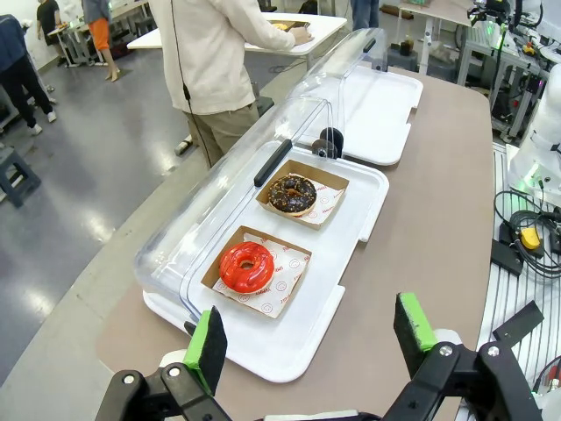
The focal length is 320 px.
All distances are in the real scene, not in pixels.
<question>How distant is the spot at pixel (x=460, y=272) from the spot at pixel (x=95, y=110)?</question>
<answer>318.0 cm.</answer>
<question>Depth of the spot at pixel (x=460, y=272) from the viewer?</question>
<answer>50.5 cm.</answer>
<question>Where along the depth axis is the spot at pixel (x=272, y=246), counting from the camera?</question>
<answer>54.5 cm.</answer>
